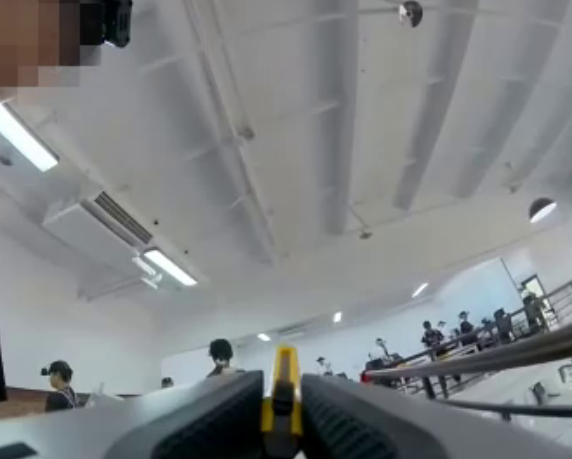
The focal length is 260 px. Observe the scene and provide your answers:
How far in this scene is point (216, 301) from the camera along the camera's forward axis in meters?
4.83

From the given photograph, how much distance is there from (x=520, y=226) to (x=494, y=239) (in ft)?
2.47

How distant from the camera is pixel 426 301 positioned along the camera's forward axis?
464.4 cm

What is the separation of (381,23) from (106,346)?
5.57 metres

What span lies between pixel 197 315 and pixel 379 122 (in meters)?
4.49

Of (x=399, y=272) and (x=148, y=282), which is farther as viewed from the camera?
(x=399, y=272)

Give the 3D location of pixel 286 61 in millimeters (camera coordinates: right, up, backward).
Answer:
(-5, 1609, -2320)

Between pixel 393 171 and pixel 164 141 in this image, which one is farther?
pixel 393 171

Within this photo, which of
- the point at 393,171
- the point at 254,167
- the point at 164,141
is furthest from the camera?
the point at 393,171

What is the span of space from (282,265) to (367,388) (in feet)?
16.18

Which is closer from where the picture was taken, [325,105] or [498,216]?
[325,105]

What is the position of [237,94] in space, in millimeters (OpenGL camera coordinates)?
(-458, 1273, -2346)

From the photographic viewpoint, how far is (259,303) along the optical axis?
469.9cm

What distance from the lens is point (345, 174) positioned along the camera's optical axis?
369.5 cm

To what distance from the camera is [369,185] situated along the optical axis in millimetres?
4158

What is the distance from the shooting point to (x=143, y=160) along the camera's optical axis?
2628 millimetres

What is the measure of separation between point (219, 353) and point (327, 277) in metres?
3.04

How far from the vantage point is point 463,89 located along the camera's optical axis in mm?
2964

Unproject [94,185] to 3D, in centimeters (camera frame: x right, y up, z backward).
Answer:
(-175.7, 43.2, -213.3)

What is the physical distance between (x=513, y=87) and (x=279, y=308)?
528.9 centimetres

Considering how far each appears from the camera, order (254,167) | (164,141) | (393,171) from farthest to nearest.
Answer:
(393,171) → (254,167) → (164,141)

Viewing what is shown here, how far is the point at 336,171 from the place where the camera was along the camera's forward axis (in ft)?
12.28

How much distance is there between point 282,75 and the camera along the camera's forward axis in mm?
2431
